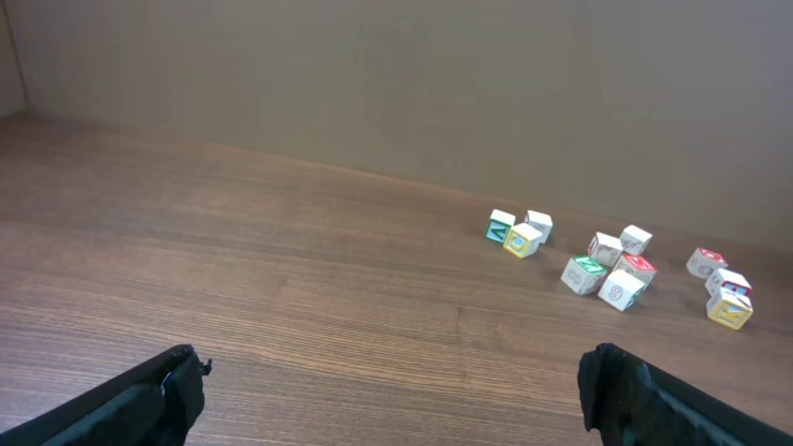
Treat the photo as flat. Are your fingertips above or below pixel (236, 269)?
Below.
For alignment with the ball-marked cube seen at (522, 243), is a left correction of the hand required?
No
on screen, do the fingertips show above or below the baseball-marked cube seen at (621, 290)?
Below.
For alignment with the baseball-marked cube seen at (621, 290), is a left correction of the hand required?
No
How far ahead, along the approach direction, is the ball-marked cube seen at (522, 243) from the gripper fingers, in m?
Roughly 0.357 m.
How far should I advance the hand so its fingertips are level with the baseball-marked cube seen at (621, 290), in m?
0.284 m.
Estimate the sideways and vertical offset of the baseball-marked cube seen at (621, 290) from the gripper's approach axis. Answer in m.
Right: 0.240 m, down: 0.181 m.
